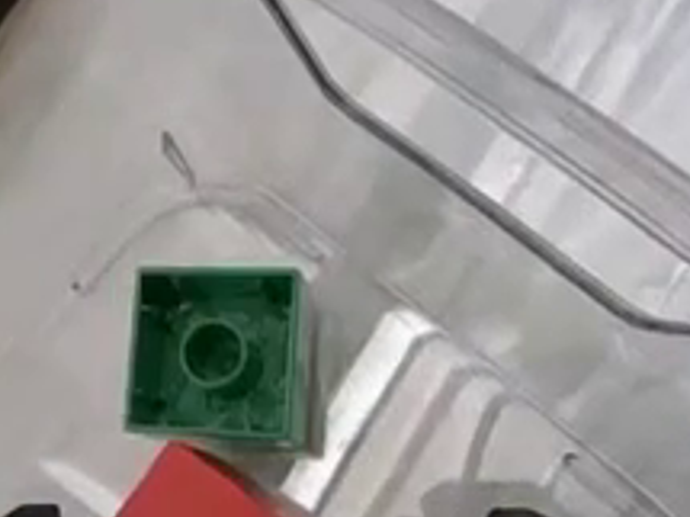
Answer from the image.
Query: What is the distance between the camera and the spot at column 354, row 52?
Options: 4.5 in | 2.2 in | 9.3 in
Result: 9.3 in
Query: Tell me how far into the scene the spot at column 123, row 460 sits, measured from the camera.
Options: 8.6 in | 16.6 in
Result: 8.6 in
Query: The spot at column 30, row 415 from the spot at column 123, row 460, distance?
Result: 1.0 in.
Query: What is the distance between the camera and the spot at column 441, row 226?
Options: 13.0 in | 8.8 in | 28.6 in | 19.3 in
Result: 8.8 in
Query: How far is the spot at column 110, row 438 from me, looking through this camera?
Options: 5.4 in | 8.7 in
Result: 8.7 in
